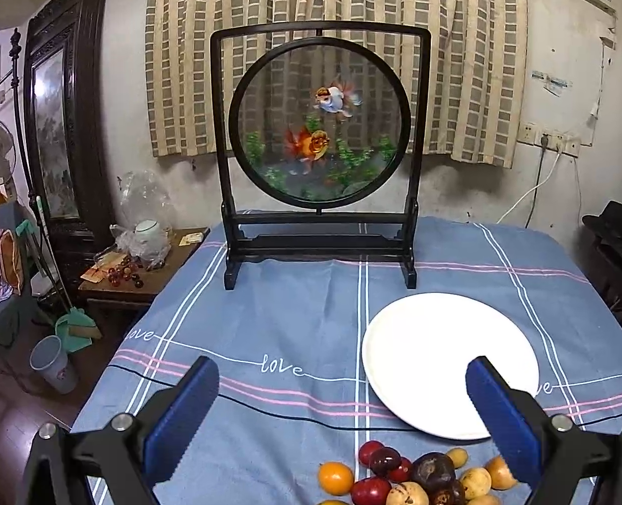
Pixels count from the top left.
The camera sees the blue cloth near (291, 314) at a depth of 487 millimeters.
Point (156, 192) and point (246, 391) differ in depth, and the closer of them is point (246, 391).
The distance from the camera to point (471, 97) is 801 millimeters.
